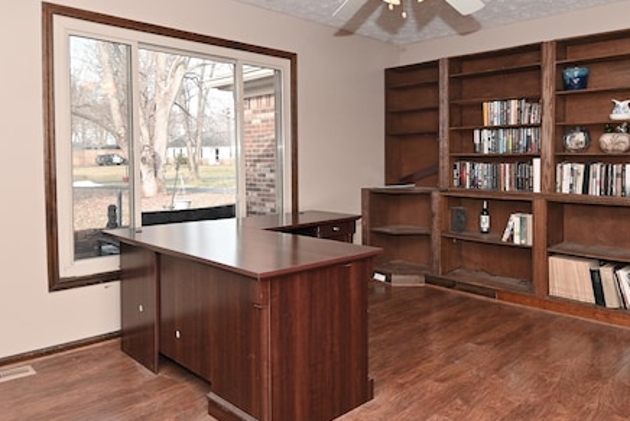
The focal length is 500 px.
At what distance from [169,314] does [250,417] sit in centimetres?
87

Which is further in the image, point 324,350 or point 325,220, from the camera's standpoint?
point 325,220

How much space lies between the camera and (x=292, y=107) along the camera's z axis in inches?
182

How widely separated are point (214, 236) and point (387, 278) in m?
2.40

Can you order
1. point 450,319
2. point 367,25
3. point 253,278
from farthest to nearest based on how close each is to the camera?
point 367,25
point 450,319
point 253,278

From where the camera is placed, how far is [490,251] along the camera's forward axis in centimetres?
486

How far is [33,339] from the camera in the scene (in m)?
3.35

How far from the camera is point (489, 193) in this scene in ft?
14.6

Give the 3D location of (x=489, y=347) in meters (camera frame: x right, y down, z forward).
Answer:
(1.17, 0.92, 3.32)

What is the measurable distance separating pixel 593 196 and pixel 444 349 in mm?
1792

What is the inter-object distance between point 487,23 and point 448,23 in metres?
0.37

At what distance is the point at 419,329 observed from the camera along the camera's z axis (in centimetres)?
371

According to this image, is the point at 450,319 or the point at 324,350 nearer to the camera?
the point at 324,350

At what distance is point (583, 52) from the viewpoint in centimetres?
405

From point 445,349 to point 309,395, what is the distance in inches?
51.6

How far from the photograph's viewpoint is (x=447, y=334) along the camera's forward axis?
3.58 m

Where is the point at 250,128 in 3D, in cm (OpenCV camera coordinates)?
(-58, -76, 459)

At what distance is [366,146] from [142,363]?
123 inches

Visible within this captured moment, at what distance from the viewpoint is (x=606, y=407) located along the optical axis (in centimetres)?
249

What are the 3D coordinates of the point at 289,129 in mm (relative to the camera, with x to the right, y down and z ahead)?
(-227, -754, 4620)

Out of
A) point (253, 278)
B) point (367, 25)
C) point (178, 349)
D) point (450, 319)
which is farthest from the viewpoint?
point (367, 25)

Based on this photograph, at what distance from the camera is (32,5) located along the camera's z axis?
316 centimetres

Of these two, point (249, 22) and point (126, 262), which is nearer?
point (126, 262)
